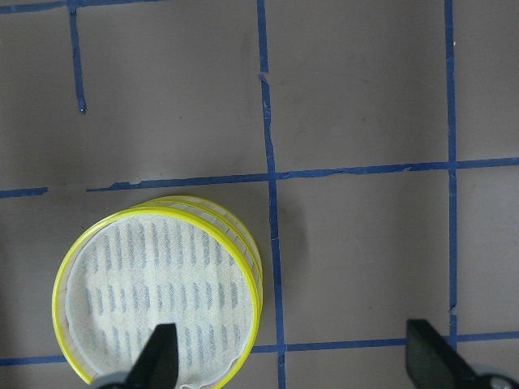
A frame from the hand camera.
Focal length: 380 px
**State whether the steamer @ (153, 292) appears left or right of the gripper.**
Left, no doubt.

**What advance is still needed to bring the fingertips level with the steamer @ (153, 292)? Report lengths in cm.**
About 25.9 cm, forward only.

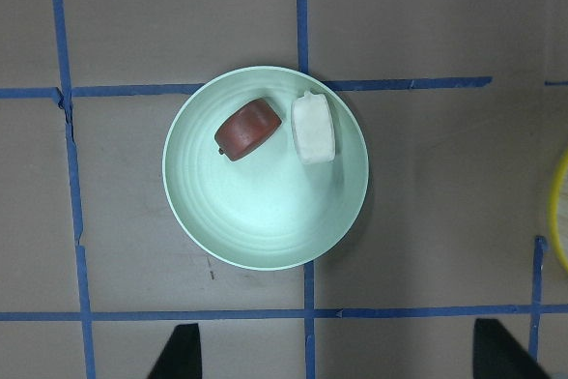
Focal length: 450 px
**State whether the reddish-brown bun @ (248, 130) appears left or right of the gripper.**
Left, no doubt.

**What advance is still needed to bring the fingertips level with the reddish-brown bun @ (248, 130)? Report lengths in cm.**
About 25.9 cm, forward only.

